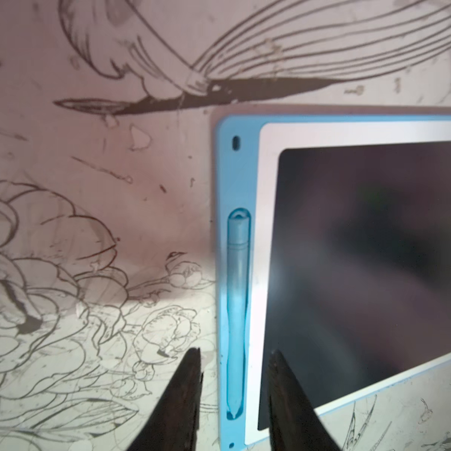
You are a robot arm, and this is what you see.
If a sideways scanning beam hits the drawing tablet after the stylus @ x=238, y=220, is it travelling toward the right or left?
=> right
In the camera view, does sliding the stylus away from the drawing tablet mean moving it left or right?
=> left
